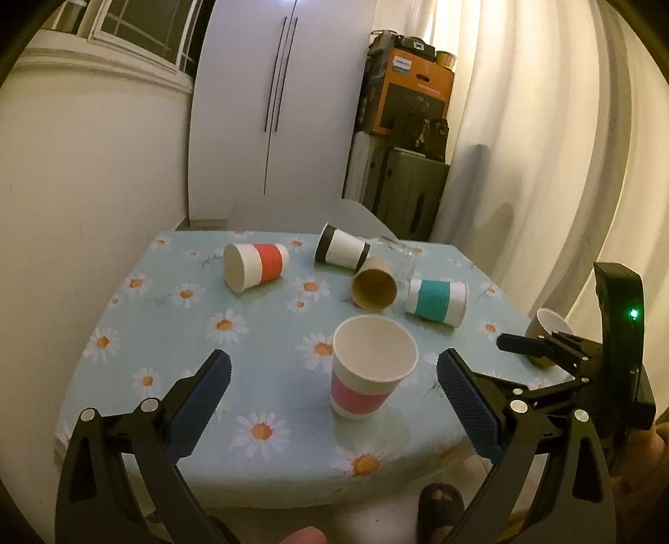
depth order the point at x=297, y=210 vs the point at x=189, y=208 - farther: the point at x=189, y=208
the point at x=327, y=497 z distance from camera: 7.7 in
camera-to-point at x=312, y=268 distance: 18.8 in
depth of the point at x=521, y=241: 33.9 in
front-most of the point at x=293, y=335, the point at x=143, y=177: the point at x=293, y=335
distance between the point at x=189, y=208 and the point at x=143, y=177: 24.9 in
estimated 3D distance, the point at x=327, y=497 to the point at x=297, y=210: 31.5 in
